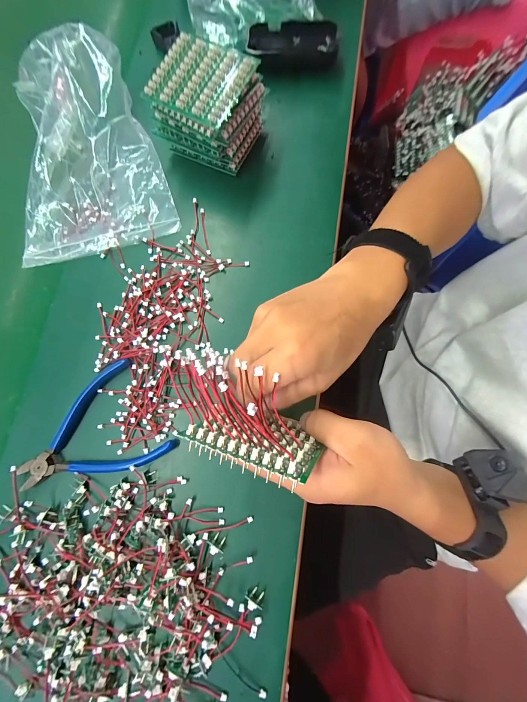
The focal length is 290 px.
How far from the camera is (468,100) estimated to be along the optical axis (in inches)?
22.85

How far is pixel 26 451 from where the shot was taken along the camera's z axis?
29.4 cm

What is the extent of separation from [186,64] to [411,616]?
1457 mm

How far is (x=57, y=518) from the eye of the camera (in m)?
0.26

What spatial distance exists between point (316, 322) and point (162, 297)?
7.76 inches

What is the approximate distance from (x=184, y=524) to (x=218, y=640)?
93mm

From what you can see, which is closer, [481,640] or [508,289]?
[508,289]

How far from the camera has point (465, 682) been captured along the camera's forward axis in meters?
0.82

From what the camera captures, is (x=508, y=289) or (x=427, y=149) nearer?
(x=508, y=289)

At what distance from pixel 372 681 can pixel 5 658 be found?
0.81 m

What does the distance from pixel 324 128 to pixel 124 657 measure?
22.53 inches

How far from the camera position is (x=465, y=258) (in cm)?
32.8

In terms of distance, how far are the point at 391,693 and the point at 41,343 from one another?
3.313 ft

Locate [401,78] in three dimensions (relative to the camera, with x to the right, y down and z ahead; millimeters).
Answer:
(447, -882, 937)

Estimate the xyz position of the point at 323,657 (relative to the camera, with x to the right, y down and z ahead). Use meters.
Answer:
(0.150, 0.773, 0.719)

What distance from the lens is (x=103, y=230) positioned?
1.061 ft

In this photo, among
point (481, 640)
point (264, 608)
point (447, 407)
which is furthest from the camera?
point (481, 640)

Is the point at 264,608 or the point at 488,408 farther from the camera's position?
the point at 488,408

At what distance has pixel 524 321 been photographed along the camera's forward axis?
25.8cm

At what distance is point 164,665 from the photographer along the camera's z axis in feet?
0.76

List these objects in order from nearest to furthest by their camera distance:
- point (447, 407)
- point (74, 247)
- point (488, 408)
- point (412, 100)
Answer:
point (488, 408), point (74, 247), point (447, 407), point (412, 100)

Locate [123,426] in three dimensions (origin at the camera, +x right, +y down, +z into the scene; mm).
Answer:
(-137, 74, 279)

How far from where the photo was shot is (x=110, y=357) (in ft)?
0.96
